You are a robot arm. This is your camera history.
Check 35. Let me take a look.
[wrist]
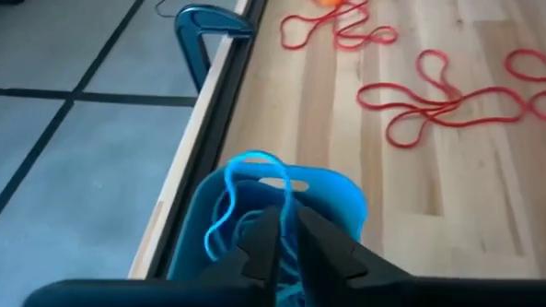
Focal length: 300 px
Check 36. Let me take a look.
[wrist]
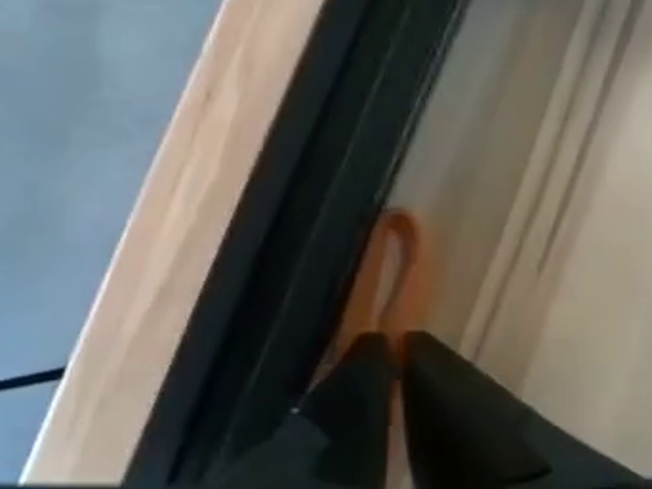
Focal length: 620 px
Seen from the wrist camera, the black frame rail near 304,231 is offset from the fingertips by 1.6 cm to the left.
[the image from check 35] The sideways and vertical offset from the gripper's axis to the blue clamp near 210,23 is 7.0 cm to the left and 9.4 cm up.
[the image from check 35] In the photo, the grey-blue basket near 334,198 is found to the right of the gripper.
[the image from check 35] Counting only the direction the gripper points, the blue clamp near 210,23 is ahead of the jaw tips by 27.2 cm.
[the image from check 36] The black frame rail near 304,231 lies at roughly 9.6 cm from the camera.
